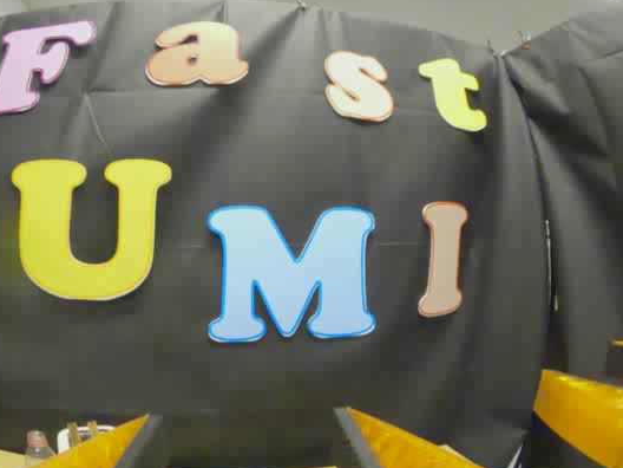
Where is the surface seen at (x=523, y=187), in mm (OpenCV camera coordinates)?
(590, -152, 916)

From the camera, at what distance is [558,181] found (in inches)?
33.64

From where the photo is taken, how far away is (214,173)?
78.9cm

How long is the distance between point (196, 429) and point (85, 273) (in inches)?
18.30

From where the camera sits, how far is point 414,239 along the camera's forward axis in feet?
2.874

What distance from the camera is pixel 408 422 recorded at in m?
0.830

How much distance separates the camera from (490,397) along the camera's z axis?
2.853 ft

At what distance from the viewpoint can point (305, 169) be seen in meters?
0.836

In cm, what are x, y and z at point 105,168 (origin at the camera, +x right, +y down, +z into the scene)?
(-43.3, -16.8, 70.6)

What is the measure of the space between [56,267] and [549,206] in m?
1.212

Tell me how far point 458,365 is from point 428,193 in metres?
0.501

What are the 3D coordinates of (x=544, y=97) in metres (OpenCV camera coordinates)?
(0.668, -0.434, 0.841)

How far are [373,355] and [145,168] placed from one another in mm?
693

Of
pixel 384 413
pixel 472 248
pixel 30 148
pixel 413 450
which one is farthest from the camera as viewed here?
pixel 472 248

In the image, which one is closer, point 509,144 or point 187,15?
point 187,15

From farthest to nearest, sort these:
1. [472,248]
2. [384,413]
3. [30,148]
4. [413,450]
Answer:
[472,248], [384,413], [30,148], [413,450]

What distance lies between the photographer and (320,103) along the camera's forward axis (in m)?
0.867

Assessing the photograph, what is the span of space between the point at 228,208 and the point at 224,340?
32.2cm

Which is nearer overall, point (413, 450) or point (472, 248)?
point (413, 450)

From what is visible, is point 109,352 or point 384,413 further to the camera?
point 384,413

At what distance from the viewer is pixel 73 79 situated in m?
0.709

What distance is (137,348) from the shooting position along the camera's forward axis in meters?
0.690
